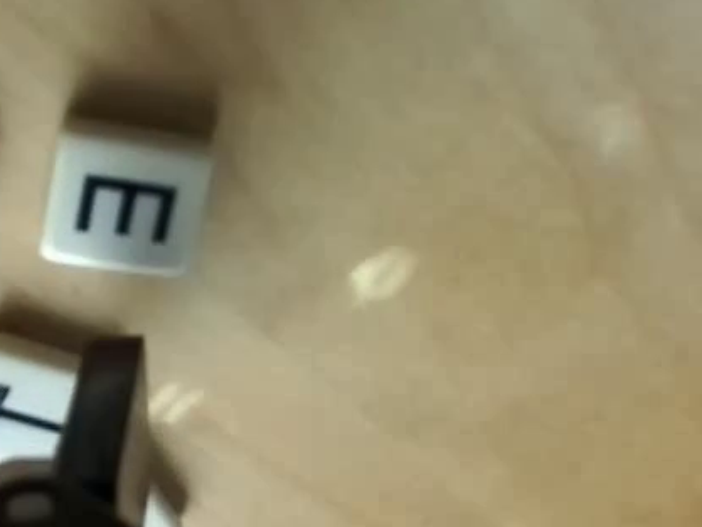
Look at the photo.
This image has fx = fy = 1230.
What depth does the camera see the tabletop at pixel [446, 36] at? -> Around 0.145 metres.
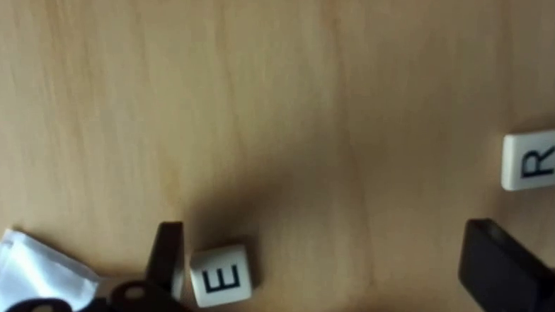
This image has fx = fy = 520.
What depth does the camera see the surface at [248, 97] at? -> Around 0.155 metres.
